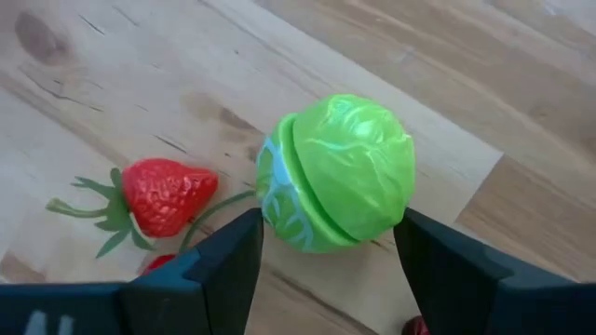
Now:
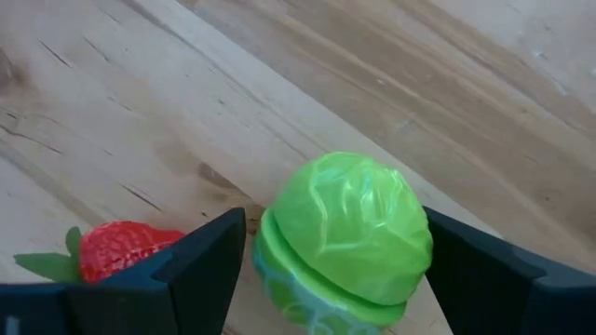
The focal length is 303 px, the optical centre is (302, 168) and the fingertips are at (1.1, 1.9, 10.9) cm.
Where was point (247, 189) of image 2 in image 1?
[263, 128]
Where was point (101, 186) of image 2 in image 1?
[136, 137]
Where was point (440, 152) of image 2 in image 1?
[438, 79]
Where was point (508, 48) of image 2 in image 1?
out of view
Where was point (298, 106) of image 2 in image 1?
[306, 50]
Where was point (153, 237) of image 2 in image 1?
[184, 170]
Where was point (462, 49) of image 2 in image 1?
out of view
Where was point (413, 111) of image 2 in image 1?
[410, 44]
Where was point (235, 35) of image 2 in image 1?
out of view
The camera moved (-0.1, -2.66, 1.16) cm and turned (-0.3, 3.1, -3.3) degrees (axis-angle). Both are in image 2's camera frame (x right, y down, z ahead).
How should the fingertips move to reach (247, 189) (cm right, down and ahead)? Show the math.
Same point in image 1: (263, 128)
Lens distortion: small
With the camera's turn undone = (263, 128) rotated by (0.3, -3.1, 3.3) degrees = (249, 123)
Parallax in y = 123 − 189 = -66 px
Pixels from centre = 123 − 168 = -45 px
Depth = (focal length × move down − pixels from centre × move ahead) ÷ parallax = (303 × (-2.66) − (-45) × 1.16) ÷ (-66) = (-805.98 − (-52.2)) ÷ (-66) = -753.78 ÷ (-66) = 11.4 cm
Right of the camera = (x − centre x) × depth ÷ focal length = (247 − 302) × 11.4 ÷ 303 = -2.1 cm
Down from the camera = (y − centre y) × depth ÷ focal length = (189 − 168) × 11.4 ÷ 303 = 0.8 cm
Offset = (right, down, depth) − fingertips = (-2.1, 0.8, 11.4) − (1.1, 1.9, 10.9) = (-3.2, -1.1, 0.5) cm
Between the fingers? maybe
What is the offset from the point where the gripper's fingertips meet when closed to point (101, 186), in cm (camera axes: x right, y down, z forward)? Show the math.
Same point in image 1: (136, 137)
Lens distortion: small
With the camera's turn undone = (136, 137) rotated by (0.3, -3.1, 3.3) degrees = (116, 124)
Parallax in y = 124 − 186 = -62 px
Pixels from centre = 124 − 168 = -44 px
Depth = (focal length × move down − pixels from centre × move ahead) ÷ parallax = (303 × (-2.66) − (-44) × 1.16) ÷ (-62) = (-805.98 − (-51.04)) ÷ (-62) = -754.94 ÷ (-62) = 12.2 cm
Right of the camera = (x − centre x) × depth ÷ focal length = (101 − 302) × 12.2 ÷ 303 = -8.1 cm
Down from the camera = (y − centre y) × depth ÷ focal length = (186 − 168) × 12.2 ÷ 303 = 0.7 cm
Offset = (right, down, depth) − fingertips = (-8.1, 0.7, 12.2) − (1.1, 1.9, 10.9) = (-9.2, -1.2, 1.3) cm
Between the fingers? no
